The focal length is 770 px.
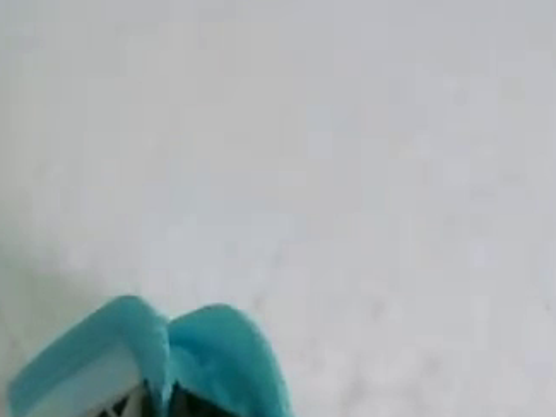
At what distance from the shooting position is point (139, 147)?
1.000 feet

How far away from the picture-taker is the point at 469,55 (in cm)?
34.0

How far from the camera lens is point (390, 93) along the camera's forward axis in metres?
0.330

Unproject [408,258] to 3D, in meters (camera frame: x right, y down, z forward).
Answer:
(0.053, 0.021, 0.325)

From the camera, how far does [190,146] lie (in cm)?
30.9

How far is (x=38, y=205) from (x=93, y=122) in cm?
4.0

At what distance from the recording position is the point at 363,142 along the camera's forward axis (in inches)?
12.82

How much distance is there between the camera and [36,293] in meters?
0.290

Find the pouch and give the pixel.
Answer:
(231,363)

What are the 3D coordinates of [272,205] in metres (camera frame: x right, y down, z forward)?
(-0.002, -0.001, 0.314)

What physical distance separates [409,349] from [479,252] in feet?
0.167

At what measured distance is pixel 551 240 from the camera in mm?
340

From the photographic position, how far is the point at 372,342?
1.042 feet

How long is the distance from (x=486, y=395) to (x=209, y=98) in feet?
0.547

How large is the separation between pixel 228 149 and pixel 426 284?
99 mm
